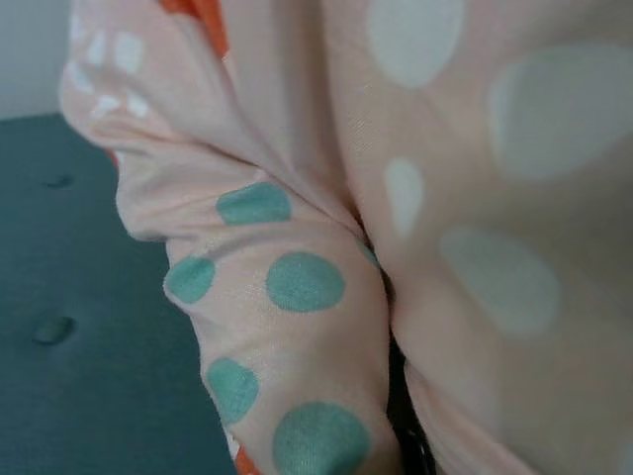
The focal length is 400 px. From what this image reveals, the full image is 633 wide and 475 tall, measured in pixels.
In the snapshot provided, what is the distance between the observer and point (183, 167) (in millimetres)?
95

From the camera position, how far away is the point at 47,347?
0.213 metres

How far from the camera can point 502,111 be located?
72 mm

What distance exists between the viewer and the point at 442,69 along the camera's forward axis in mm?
75

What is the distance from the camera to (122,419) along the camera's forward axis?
0.599 feet

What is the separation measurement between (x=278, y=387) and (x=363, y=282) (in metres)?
0.026

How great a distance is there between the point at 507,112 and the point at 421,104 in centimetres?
1.6

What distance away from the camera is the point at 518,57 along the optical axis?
0.069 metres

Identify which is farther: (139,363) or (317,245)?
(139,363)

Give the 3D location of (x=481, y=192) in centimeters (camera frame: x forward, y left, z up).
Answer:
(8.1, -3.2, 0.9)

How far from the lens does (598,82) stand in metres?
0.094

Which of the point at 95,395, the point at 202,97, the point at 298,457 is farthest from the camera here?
the point at 95,395

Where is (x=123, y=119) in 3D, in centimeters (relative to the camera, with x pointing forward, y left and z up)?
(10.3, 5.0, 3.0)

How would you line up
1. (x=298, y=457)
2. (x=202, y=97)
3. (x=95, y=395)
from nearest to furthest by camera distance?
(x=298, y=457)
(x=202, y=97)
(x=95, y=395)

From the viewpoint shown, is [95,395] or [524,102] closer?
[524,102]

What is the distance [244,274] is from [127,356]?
0.162 metres

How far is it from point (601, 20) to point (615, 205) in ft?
0.143

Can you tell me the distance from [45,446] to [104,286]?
0.092 meters

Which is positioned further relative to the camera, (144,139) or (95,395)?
(95,395)

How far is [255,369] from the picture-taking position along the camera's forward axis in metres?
0.072

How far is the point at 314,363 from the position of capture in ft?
0.229

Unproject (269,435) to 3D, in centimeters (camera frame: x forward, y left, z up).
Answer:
(6.8, 0.8, -3.4)
